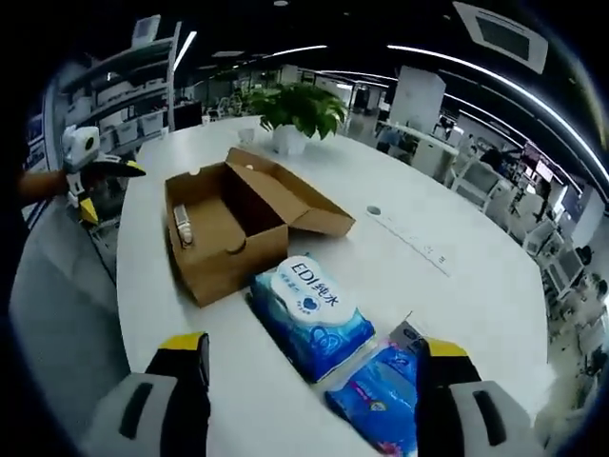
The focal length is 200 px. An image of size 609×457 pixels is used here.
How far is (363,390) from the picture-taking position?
0.513 ft

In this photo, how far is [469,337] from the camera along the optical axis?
0.25 meters

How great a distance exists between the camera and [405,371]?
16.6cm

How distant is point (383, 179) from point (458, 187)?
5.583ft

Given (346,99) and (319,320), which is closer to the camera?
(319,320)

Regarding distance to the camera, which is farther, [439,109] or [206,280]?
[439,109]

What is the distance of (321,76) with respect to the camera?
4.44 m

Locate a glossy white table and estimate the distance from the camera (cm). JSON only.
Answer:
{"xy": [448, 286], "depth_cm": 34.0}

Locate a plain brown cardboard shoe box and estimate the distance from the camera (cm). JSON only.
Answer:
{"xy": [224, 234], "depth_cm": 36.0}

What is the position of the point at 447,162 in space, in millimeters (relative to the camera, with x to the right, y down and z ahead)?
(2086, -1292, 2439)

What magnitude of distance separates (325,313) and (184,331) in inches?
7.75

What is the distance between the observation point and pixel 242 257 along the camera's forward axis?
0.800 feet

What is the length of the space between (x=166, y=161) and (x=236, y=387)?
34.31 inches

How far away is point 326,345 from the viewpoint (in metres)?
0.18

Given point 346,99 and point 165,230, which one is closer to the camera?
point 165,230

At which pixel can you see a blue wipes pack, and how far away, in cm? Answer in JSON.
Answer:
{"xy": [312, 314], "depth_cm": 19.6}

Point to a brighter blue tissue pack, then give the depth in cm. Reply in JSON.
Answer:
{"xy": [381, 400], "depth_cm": 14.4}

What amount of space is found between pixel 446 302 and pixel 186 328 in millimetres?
435

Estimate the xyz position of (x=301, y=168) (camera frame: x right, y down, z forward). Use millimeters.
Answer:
(-42, -252, 632)

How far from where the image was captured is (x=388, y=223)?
0.47m

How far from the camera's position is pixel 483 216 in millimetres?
653
